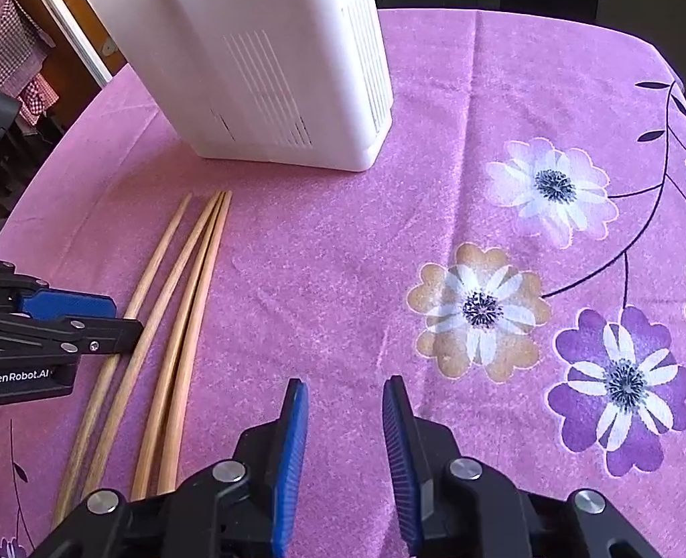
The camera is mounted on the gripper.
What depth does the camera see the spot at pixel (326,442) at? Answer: 0.159 metres from the camera.
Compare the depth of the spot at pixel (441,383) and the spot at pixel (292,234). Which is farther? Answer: The spot at pixel (292,234) is deeper.
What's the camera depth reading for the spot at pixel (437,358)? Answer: About 0.166 metres from the camera.
